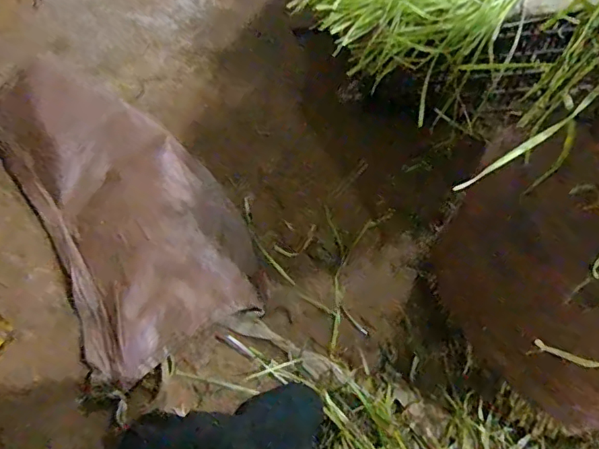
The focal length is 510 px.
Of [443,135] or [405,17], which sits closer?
[405,17]

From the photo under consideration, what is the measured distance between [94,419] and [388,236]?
60.5 cm

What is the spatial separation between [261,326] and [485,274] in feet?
1.288

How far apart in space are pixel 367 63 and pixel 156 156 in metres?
0.456

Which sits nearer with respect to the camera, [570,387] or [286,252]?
[570,387]

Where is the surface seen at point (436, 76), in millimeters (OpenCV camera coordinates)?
(258, -277, 964)

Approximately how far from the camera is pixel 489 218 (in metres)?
0.856

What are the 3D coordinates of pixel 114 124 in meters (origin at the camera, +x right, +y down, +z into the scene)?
(-0.372, -0.201, 1.043)

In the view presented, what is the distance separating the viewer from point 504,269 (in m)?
0.829

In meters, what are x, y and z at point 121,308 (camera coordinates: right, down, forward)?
(-0.302, 0.144, 0.873)

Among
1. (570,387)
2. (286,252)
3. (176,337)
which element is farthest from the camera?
(286,252)

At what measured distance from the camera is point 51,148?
1037 mm

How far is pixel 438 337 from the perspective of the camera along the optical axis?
0.879 meters

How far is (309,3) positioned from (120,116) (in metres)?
0.433

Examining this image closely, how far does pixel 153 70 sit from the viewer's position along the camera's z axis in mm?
1253

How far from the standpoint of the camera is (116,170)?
3.427ft

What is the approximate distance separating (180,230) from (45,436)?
38.0cm

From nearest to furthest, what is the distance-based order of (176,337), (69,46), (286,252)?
(176,337)
(286,252)
(69,46)

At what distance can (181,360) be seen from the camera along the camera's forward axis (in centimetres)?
85.5

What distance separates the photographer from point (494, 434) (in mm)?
797

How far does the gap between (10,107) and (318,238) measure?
679 mm

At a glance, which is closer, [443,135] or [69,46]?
[443,135]

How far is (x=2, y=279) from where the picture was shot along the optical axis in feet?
2.819
